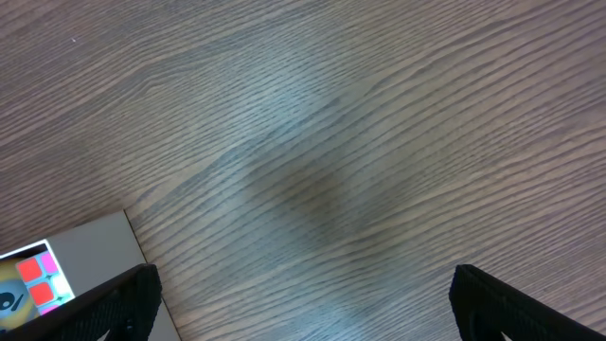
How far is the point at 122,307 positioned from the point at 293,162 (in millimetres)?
216

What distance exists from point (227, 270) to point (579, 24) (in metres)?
0.400

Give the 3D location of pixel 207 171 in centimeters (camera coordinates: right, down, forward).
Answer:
(-8.6, 0.3, 28.5)

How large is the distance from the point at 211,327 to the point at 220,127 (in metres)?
0.192

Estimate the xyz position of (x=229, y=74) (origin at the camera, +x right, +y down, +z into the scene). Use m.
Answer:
(-0.064, -0.086, 0.279)

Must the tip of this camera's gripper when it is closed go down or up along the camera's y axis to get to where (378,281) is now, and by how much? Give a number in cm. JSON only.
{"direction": "down", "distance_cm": 7.4}

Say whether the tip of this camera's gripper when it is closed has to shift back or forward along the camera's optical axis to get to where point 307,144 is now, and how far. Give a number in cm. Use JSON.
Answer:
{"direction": "forward", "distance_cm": 19.0}

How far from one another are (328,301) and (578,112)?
0.298 m

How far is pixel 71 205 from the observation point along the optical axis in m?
0.284

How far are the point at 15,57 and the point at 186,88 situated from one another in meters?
0.154

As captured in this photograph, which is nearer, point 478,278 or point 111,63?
point 478,278

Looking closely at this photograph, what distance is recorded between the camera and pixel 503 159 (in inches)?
11.39

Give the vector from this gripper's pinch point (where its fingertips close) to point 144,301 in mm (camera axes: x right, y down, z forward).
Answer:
(-45, 4, -6)

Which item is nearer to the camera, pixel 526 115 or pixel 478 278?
pixel 478 278

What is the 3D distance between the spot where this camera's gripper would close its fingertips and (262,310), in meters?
0.227

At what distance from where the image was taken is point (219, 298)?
0.962 feet

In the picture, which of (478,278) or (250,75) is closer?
(478,278)

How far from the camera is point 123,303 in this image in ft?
0.256

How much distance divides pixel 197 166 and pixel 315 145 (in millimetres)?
111

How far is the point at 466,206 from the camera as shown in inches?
11.49

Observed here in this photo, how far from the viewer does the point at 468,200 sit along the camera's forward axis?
29.1cm

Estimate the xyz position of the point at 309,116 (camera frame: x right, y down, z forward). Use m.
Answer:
(0.008, -0.049, 0.283)

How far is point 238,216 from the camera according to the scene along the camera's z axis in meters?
0.288

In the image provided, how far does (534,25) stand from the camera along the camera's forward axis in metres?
0.281

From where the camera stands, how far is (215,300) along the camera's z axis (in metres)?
0.293
